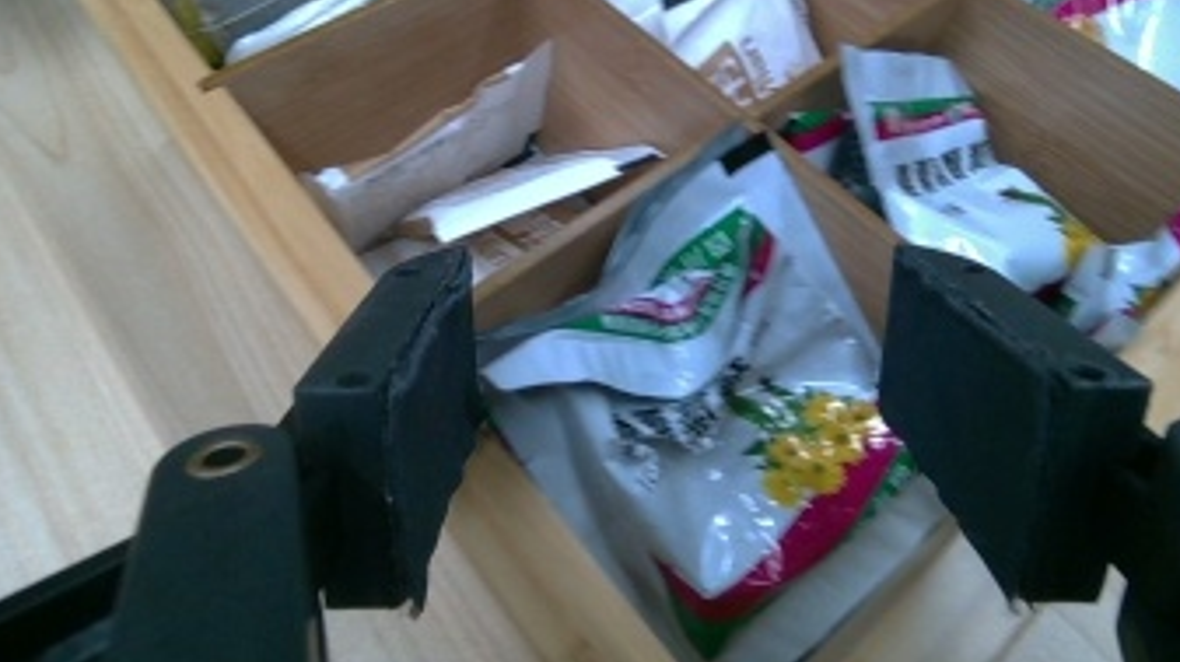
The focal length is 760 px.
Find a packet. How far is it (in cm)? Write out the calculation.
Position in the image: (691, 425)
Edge pixels: (610, 259), (870, 594)
Apparent span = sqrt((870 - 610)^2 + (594 - 259)^2) = 424 px
Actual span: about 6.4 cm
Depth = focal length * actual span / apparent span = 760 * 6.4 / 424 = 11.5 cm
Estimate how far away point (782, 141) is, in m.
0.131
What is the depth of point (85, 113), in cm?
23.5
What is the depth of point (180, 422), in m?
0.180
